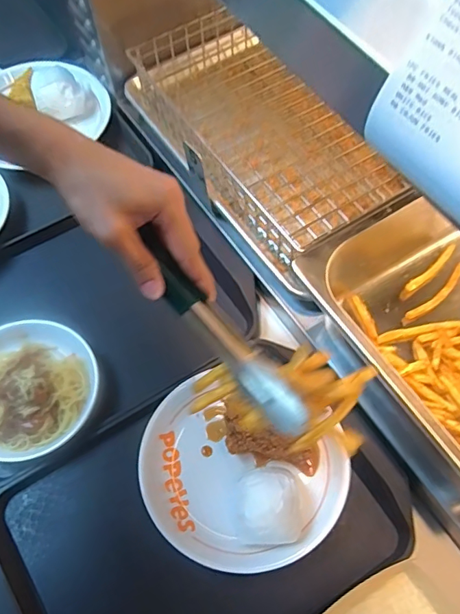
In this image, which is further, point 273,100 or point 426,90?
point 273,100

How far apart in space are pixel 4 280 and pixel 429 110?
0.593m

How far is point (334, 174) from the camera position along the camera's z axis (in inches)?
26.57

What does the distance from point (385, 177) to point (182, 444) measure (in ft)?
1.446

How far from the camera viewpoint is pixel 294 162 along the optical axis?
68.8 cm

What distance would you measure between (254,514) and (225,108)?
57.2 centimetres

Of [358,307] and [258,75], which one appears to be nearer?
[358,307]

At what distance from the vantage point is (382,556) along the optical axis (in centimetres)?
45.5

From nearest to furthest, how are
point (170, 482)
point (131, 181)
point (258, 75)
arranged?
1. point (131, 181)
2. point (170, 482)
3. point (258, 75)

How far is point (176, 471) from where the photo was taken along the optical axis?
1.643ft

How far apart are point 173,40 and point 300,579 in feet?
2.356

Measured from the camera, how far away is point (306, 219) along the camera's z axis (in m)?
0.638

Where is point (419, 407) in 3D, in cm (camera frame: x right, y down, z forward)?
(16.7, 9.2, 40.3)

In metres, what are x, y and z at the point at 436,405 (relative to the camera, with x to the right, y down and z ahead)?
(0.222, 0.110, 0.492)

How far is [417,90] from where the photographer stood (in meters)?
0.231

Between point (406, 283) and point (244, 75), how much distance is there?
0.417 metres

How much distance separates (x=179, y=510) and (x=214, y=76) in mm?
631

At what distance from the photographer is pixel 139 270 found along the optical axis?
37.2cm

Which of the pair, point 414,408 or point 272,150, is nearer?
point 414,408

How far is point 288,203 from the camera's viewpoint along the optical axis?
2.140 ft

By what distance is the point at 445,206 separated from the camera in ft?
0.739

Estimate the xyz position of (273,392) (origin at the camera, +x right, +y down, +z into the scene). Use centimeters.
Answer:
(3.5, 7.1, 36.3)

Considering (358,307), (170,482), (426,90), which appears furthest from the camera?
(358,307)
